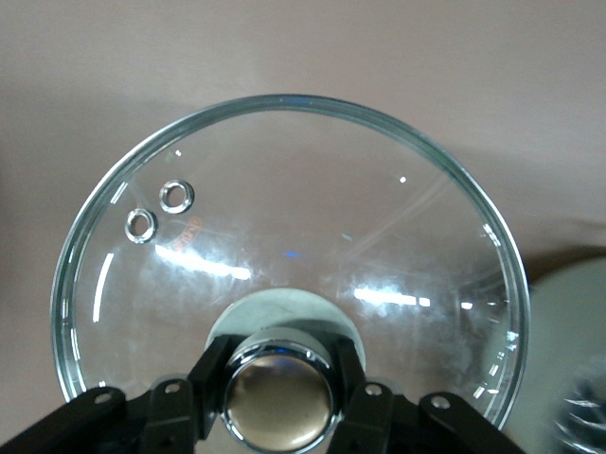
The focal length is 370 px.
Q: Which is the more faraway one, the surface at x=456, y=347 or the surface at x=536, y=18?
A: the surface at x=536, y=18
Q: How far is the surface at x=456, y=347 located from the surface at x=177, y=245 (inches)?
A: 6.7 inches
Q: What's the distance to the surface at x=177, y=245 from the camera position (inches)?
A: 8.1 inches
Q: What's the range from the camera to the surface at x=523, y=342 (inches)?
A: 7.8 inches
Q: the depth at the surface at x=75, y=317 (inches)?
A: 7.6 inches
